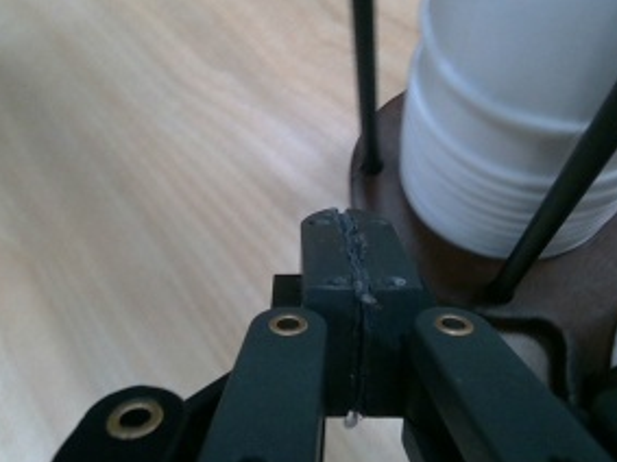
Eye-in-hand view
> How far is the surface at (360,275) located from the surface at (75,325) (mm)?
140
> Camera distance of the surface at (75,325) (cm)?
18
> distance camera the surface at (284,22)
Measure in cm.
24
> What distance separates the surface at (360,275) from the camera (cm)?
8
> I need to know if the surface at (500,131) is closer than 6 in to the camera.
Yes
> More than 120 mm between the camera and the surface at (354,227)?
No
